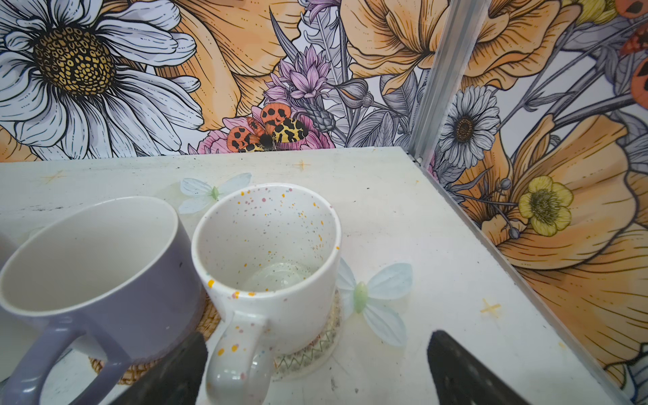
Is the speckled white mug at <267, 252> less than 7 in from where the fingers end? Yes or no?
Yes

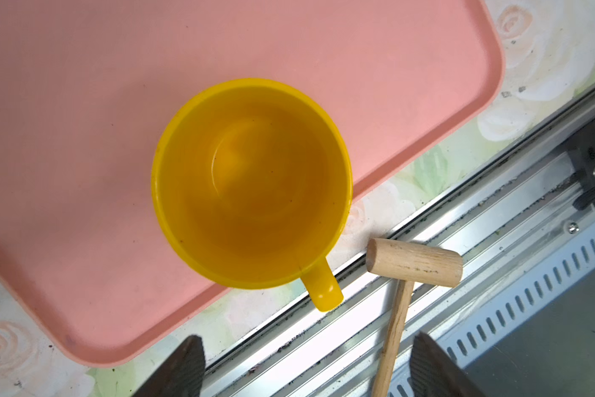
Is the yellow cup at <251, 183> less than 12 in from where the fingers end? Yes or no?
Yes

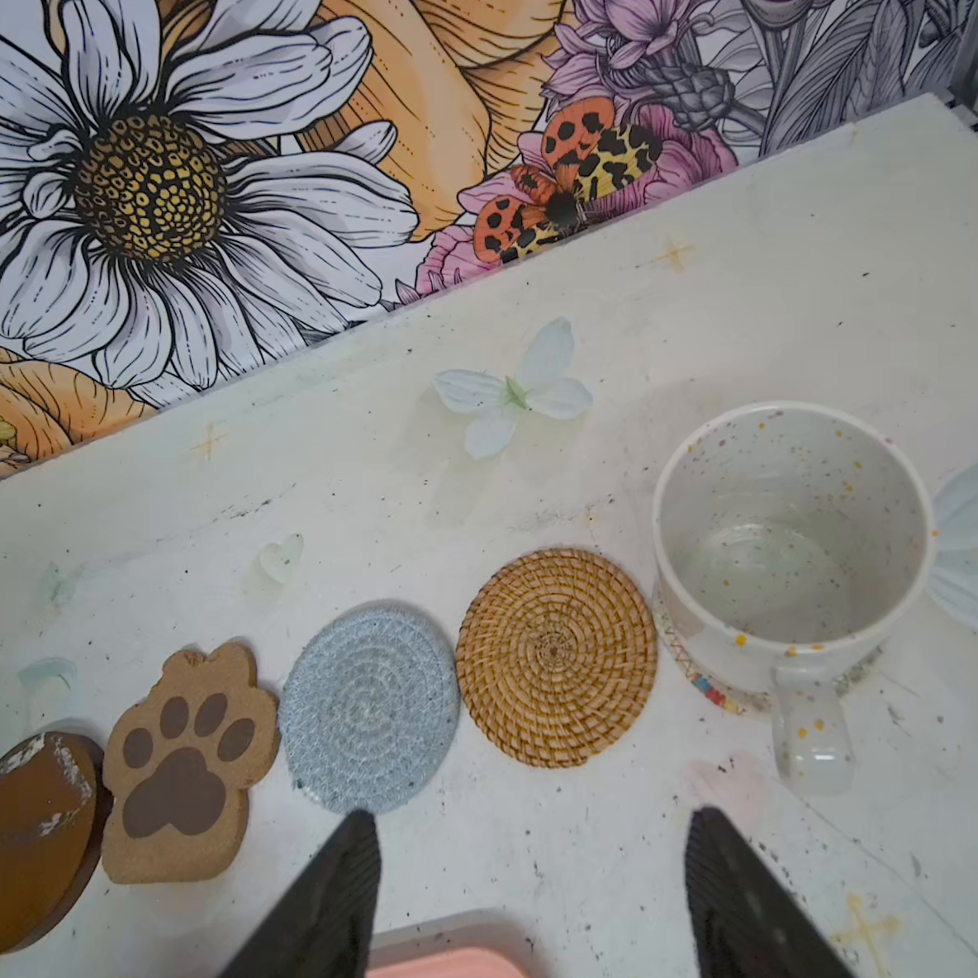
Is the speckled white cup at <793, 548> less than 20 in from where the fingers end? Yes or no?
Yes

